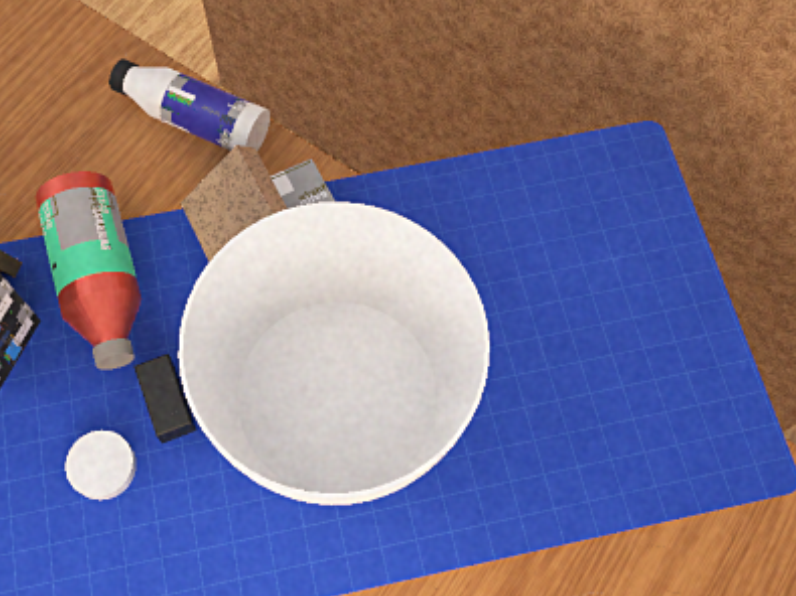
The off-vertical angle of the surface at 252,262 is 7°.
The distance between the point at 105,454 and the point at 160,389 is 6.4cm.
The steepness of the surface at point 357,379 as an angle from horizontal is 0°.
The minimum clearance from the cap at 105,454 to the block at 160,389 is 2.3cm.
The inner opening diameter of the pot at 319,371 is 20.5cm.
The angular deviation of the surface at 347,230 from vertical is 6°.
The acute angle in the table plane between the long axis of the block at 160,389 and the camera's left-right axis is 67°.
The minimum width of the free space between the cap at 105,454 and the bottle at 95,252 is 4.8cm.
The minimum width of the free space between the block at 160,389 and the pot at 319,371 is 2.5cm.
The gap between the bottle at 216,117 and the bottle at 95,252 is 7.7cm.
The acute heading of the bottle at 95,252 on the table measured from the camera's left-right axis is 71°.
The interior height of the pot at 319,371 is 13.7cm.
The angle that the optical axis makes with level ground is 69°.
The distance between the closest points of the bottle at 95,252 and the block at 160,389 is 0.6cm.
